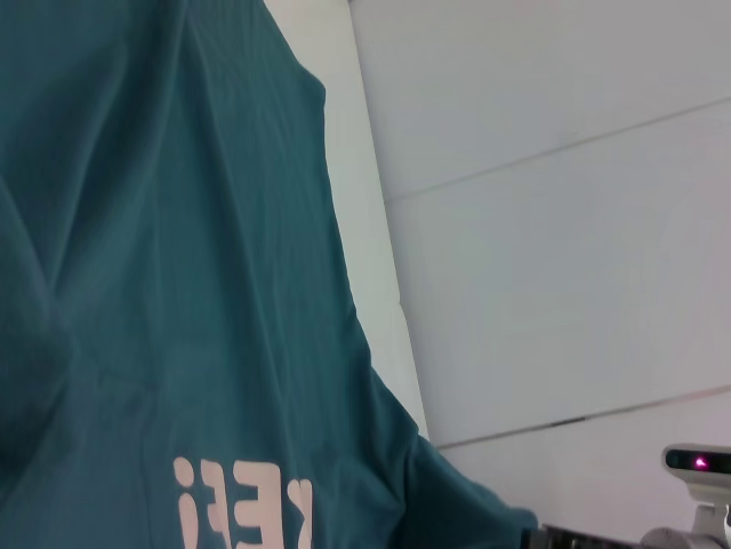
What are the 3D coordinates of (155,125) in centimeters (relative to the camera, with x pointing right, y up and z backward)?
(-10.1, 7.7, -34.9)

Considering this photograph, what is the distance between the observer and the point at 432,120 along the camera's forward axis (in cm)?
110.0

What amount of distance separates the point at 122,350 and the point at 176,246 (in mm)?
86

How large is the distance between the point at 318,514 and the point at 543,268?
2.099 feet

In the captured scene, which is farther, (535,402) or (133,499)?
(535,402)

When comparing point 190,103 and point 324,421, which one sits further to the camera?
point 324,421

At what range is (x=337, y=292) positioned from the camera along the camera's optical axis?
2.085 feet

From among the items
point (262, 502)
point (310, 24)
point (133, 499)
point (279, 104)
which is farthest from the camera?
point (310, 24)

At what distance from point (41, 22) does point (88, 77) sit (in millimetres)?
29

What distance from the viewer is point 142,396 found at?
28.6 cm

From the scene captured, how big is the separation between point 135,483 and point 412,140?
2.940ft

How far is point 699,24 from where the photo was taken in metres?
1.01

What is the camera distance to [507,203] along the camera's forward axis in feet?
3.35

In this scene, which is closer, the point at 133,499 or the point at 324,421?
the point at 133,499

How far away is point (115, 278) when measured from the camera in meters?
0.30

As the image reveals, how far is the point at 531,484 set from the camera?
2.954ft

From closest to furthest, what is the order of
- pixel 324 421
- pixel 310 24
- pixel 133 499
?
pixel 133 499
pixel 324 421
pixel 310 24

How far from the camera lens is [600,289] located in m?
0.94

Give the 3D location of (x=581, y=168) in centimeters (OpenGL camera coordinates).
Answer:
(31.9, 15.8, -100.2)

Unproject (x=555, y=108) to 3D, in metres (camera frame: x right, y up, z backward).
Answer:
(0.293, 0.255, -1.041)

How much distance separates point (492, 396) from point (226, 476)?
0.64 m

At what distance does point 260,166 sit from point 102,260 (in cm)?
25.9

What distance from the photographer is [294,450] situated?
1.356ft
